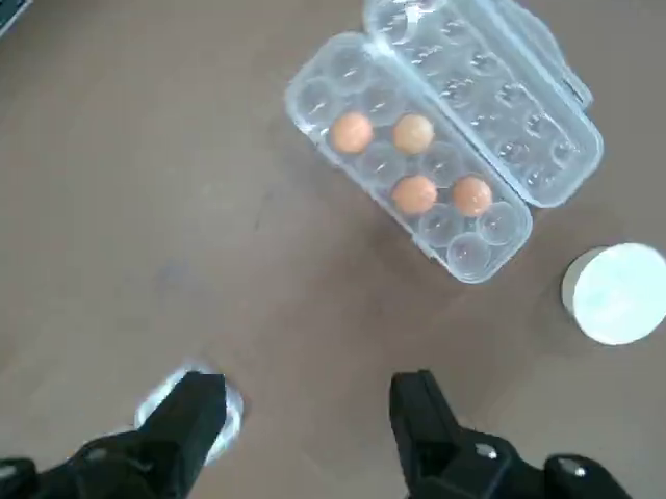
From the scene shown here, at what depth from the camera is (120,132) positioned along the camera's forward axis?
436 mm

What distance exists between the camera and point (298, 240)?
18.46 inches

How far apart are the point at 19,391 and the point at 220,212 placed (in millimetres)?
332

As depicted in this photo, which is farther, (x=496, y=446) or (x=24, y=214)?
(x=24, y=214)

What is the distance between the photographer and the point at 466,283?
1.600 ft

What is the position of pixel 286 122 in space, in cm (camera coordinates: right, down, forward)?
(-5.5, -14.6, 44.4)

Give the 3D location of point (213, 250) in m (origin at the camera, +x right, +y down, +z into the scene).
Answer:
(-0.142, -0.004, 0.466)

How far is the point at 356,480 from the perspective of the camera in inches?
20.91

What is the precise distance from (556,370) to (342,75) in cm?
44.8

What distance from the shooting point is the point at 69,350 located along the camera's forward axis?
0.478 metres

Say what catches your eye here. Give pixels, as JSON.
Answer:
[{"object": "small tray", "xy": [230, 420]}]

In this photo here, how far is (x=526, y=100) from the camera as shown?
1.460ft

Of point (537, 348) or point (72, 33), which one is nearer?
point (72, 33)

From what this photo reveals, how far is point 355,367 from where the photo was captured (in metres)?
0.501

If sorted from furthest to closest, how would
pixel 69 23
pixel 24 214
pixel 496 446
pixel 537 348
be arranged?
pixel 537 348, pixel 24 214, pixel 69 23, pixel 496 446

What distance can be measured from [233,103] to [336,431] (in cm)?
41.7

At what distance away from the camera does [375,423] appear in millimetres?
517

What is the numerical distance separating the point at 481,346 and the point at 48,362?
529 mm
